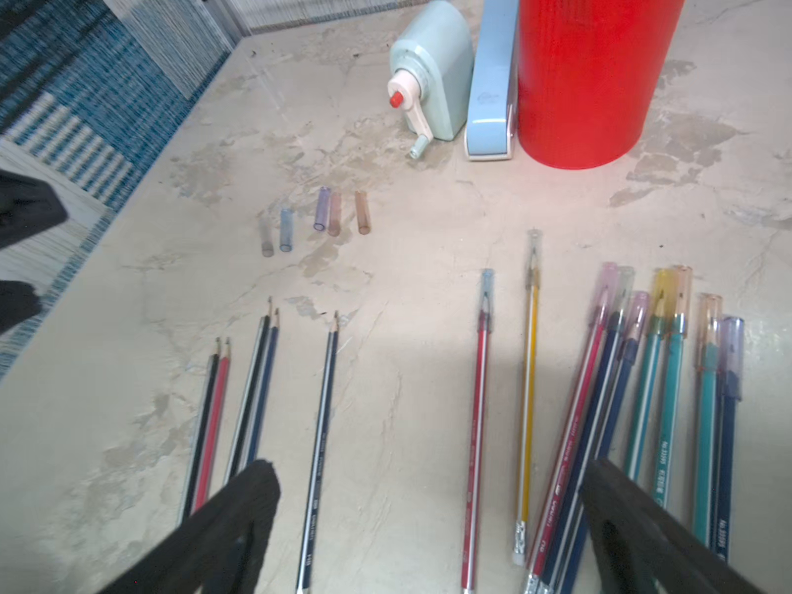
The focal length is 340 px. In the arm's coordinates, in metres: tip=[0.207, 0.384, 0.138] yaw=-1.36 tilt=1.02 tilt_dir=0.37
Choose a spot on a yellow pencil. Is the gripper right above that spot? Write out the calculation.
Yellow pencil: pixel (536, 234)
Going straight down, the gripper lands at: (481, 497)
Gap right in the image ≈ 0.055 m
Gap up in the image ≈ 0.170 m
Image right, in the arm's axes = (cos(yaw), sin(yaw)) = (cos(-1.36), sin(-1.36)) = (0.209, -0.978)
Image up, in the arm's axes = (-sin(yaw), cos(yaw)) = (0.978, 0.209)
Move = gap right × image right + gap up × image up = 0.055 × (0.209, -0.978) + 0.170 × (0.978, 0.209) = (0.178, -0.018) m
Target = tip + move = (0.207, 0.384) + (0.178, -0.018) = (0.385, 0.366) m
Length of the move = √(0.178² + (-0.018)²) = 0.179 m
Lined up (within 0.02 m)? 0.179 ≥ 0.02, so no
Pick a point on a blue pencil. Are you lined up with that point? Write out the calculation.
Blue pencil: pixel (730, 353)
Going straight down, the gripper lands at: (481, 497)
Gap right in the image ≈ 0.150 m
Gap up in the image ≈ 0.069 m
Image right, in the arm's axes = (cos(yaw), sin(yaw)) = (cos(-1.36), sin(-1.36)) = (0.209, -0.978)
Image up, in the arm's axes = (-sin(yaw), cos(yaw)) = (0.978, 0.209)
Move = gap right × image right + gap up × image up = 0.150 × (0.209, -0.978) + 0.069 × (0.978, 0.209) = (0.099, -0.132) m
Target = tip + move = (0.207, 0.384) + (0.099, -0.132) = (0.306, 0.252) m
Length of the move = √(0.099² + (-0.132)²) = 0.165 m
Lined up (within 0.02 m)? 0.165 ≥ 0.02, so no
